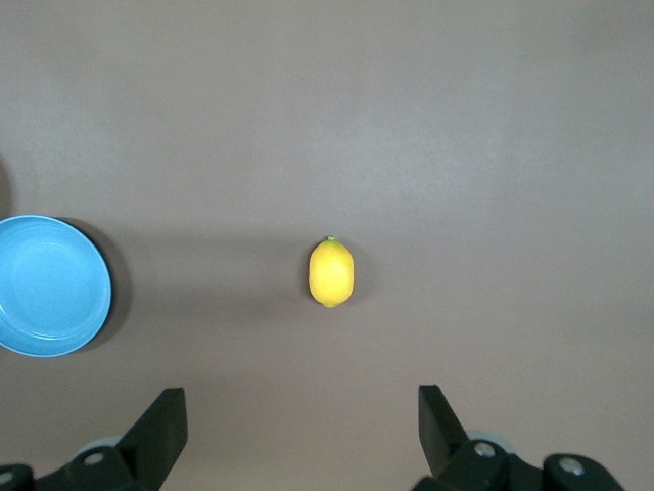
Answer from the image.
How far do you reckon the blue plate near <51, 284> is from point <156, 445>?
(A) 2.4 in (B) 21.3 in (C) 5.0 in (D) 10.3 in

B

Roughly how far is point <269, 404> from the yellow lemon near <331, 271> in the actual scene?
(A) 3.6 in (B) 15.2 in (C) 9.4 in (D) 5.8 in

C

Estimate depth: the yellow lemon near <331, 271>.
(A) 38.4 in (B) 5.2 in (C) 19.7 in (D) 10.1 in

C

